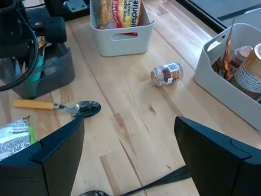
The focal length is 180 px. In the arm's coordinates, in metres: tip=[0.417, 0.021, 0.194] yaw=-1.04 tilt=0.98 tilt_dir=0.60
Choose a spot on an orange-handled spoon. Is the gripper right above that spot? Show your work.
Orange-handled spoon: pixel (61, 106)
Spot straight below the gripper: (136, 184)
Error right in the image: about -0.140 m
Error up in the image: about 0.139 m
Image right, in the arm's axes = (cos(yaw), sin(yaw)) = (cos(-1.04), sin(-1.04)) = (0.506, -0.862)
Image up, in the arm's axes = (-sin(yaw), cos(yaw)) = (0.862, 0.506)
Move = error right * image right + error up * image up = -0.140 * (0.506, -0.862) + 0.139 * (0.862, 0.506) = (0.049, 0.191) m
Target = tip + move = (0.417, 0.021) + (0.049, 0.191) = (0.466, 0.212) m
Length of the move = sqrt(0.049^2 + 0.191^2) = 0.197 m
Lined up (within 0.02 m)? 0.197 >= 0.02, so no
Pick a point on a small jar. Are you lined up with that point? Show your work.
Small jar: pixel (166, 73)
Spot straight below the gripper: (136, 184)
Error right in the image: about 0.071 m
Error up in the image: about 0.195 m
Image right, in the arm's axes = (cos(yaw), sin(yaw)) = (cos(-1.04), sin(-1.04)) = (0.506, -0.862)
Image up, in the arm's axes = (-sin(yaw), cos(yaw)) = (0.862, 0.506)
Move = error right * image right + error up * image up = 0.071 * (0.506, -0.862) + 0.195 * (0.862, 0.506) = (0.204, 0.037) m
Target = tip + move = (0.417, 0.021) + (0.204, 0.037) = (0.621, 0.058) m
Length of the move = sqrt(0.204^2 + 0.037^2) = 0.207 m
Lined up (within 0.02 m)? 0.207 >= 0.02, so no
